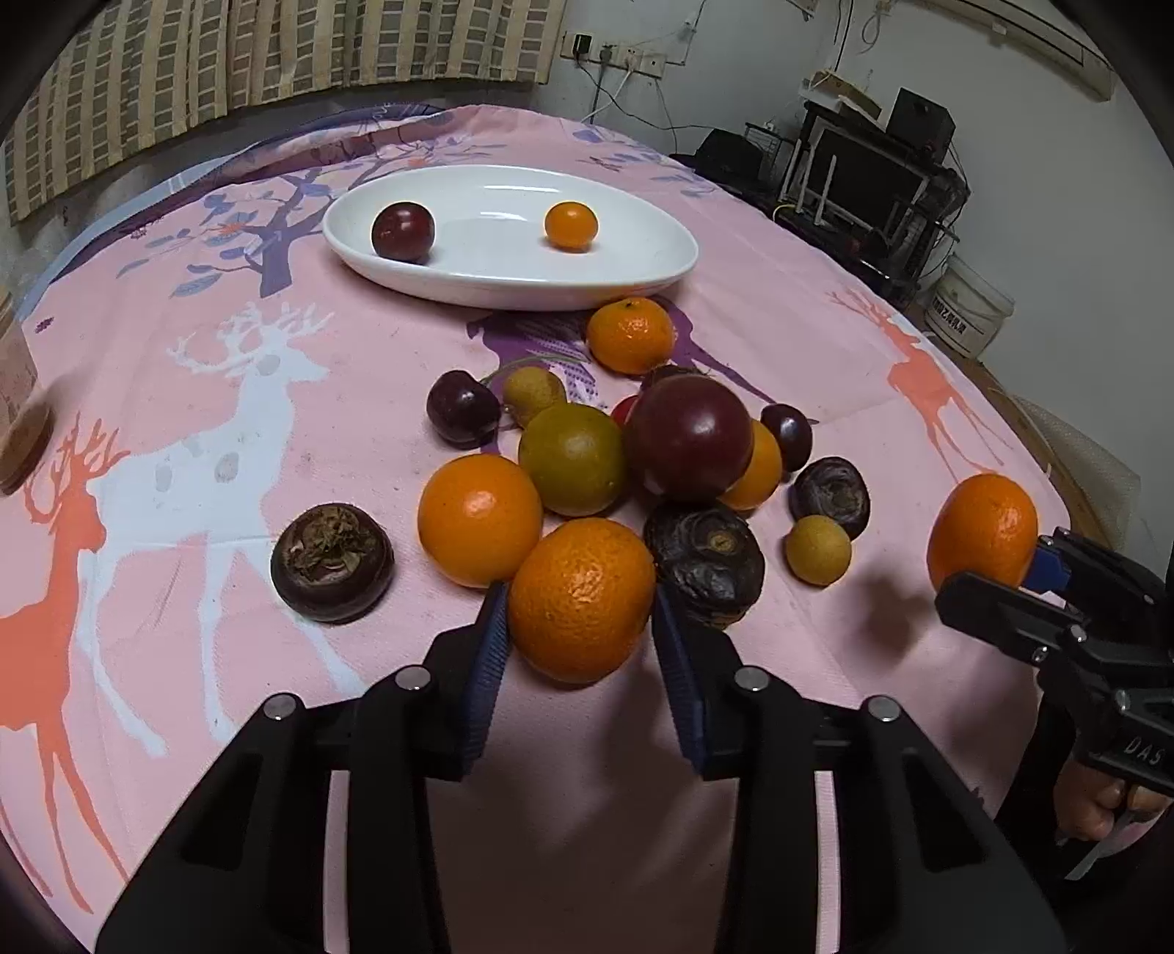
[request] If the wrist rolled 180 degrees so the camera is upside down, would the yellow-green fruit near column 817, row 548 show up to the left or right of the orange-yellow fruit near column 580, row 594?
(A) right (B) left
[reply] B
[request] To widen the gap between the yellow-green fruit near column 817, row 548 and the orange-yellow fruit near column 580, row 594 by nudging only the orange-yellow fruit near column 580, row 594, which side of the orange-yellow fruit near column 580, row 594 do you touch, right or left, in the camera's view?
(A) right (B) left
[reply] A
